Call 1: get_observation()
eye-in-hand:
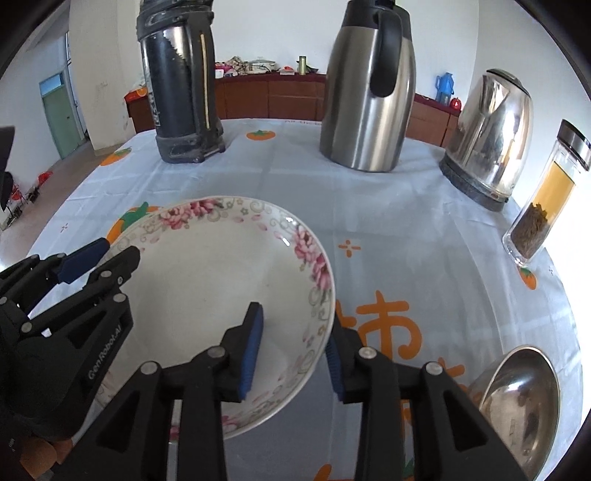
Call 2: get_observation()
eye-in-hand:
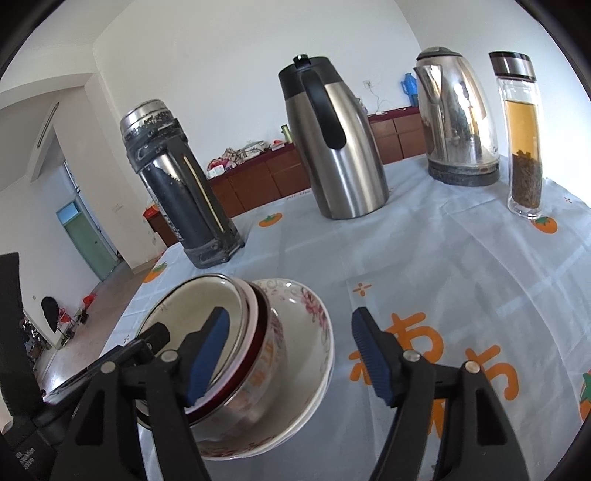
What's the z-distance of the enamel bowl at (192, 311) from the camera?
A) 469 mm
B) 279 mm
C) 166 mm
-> C)
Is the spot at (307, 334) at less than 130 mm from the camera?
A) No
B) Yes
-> A)
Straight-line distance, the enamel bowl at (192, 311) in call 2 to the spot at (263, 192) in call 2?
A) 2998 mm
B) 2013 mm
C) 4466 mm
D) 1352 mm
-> B)
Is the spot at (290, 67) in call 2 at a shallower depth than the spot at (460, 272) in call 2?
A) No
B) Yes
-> A)
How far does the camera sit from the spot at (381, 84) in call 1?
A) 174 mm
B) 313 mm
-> A)
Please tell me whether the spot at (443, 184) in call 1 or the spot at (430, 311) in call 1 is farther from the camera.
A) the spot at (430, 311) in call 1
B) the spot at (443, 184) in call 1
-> B)
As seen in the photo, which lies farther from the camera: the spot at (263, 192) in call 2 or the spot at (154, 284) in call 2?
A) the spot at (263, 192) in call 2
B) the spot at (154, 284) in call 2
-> A)
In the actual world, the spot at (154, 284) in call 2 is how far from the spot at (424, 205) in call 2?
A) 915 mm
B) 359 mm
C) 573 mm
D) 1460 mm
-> C)
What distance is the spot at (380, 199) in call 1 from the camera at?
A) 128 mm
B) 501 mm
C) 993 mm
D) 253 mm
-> D)
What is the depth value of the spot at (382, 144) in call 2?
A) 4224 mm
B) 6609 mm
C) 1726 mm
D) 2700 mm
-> C)
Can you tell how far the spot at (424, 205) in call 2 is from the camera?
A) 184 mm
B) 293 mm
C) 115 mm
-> B)
